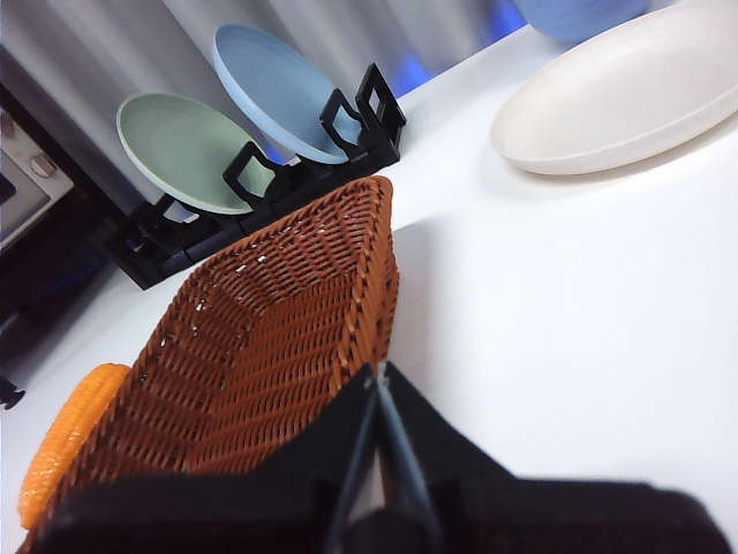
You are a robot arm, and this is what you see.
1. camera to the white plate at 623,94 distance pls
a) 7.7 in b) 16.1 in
b
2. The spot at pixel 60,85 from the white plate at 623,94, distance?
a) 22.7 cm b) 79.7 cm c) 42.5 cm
b
